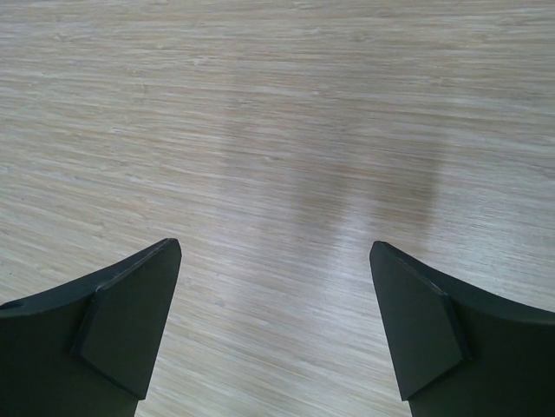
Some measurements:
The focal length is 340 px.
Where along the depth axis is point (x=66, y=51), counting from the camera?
roughly 317 millimeters

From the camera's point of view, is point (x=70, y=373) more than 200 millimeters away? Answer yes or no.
no

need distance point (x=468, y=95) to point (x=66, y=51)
roughly 344 millimeters

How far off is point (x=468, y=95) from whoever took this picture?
roughly 201 millimeters

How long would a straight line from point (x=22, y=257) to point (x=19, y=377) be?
roughly 395 millimeters

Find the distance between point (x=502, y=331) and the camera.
roughly 63 millimeters

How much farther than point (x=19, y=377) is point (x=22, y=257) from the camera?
roughly 314 millimeters

